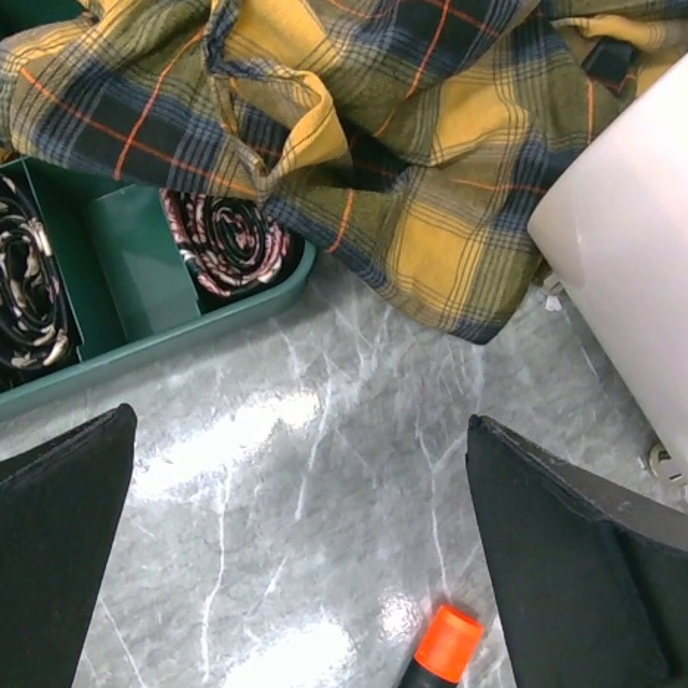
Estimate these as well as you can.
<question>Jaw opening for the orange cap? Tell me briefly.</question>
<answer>I'd put it at 0.026 m.</answer>
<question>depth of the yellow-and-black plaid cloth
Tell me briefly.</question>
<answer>It's about 0.278 m away.</answer>
